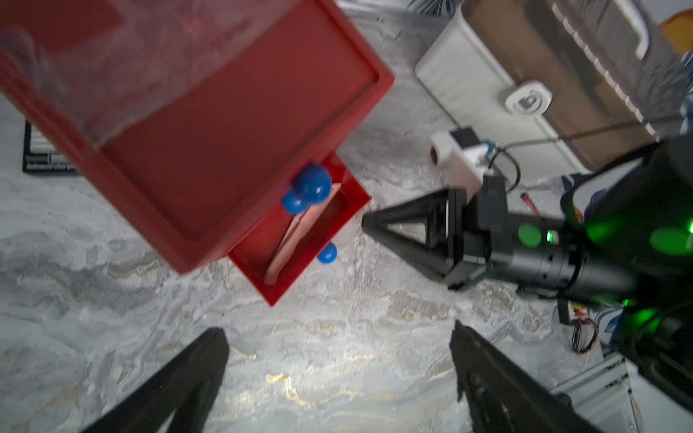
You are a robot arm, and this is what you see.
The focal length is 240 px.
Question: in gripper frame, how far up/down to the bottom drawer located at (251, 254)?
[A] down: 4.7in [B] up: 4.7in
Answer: [A]

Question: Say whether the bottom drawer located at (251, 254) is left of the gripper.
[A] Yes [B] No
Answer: [A]

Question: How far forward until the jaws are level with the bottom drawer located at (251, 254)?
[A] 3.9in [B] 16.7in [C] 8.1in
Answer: [C]

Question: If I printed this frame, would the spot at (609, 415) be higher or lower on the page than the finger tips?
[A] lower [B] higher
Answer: [A]

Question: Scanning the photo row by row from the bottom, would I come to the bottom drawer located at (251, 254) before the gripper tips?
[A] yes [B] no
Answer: [B]

